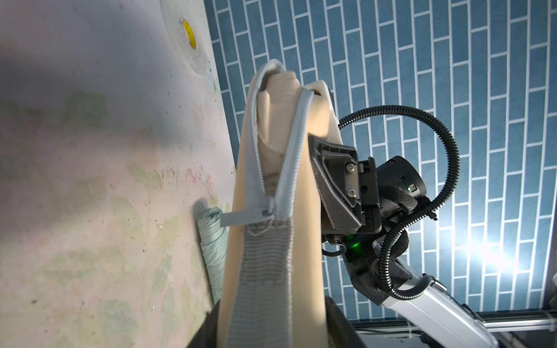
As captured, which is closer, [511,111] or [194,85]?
[194,85]

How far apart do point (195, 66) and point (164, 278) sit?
32.9 cm

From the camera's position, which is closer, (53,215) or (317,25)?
(53,215)

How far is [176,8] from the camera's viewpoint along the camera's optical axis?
339 millimetres

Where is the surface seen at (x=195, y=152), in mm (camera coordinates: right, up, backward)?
(-138, 32, -333)

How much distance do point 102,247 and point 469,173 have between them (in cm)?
77.2

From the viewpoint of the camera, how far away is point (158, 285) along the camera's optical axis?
0.210m

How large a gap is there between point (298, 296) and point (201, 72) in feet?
1.373

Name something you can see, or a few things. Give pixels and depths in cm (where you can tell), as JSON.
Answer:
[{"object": "cream umbrella", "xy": [276, 118], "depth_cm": 11.6}, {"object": "slider", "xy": [270, 209]}]

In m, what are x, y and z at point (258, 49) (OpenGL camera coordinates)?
(-0.056, 0.310, -0.561)

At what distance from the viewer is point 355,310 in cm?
63.7

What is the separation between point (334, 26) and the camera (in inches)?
21.29

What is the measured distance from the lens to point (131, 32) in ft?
0.767

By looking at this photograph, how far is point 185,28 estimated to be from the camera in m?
0.362

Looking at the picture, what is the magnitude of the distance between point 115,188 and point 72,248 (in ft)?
0.184

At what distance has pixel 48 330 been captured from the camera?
0.118 m

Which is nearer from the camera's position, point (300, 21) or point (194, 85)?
point (194, 85)

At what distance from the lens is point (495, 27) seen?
51.2 cm
